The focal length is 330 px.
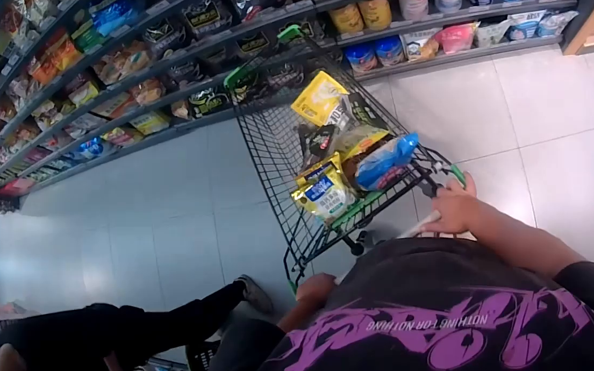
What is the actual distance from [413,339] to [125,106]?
2033 mm

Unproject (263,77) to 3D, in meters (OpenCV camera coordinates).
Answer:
(-0.195, -0.578, 1.741)

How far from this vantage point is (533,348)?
20.3 centimetres

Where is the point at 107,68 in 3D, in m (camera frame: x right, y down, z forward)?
(-0.981, -0.529, 1.401)

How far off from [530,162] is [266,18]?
56.49 inches

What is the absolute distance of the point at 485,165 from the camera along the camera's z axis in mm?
1504

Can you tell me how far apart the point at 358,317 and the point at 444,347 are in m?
0.103

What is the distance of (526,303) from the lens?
0.249 m

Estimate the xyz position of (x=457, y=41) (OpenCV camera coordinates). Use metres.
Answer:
(0.759, -0.695, 1.364)

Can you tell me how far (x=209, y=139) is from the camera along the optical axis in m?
2.000

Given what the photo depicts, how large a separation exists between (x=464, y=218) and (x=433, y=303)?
0.373m

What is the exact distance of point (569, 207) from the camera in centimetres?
131.6

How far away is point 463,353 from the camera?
0.233 meters

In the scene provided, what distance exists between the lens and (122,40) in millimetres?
1238

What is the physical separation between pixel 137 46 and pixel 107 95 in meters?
0.477

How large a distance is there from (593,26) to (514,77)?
0.550 meters

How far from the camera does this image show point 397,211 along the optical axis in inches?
64.51

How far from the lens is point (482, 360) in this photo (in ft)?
0.709
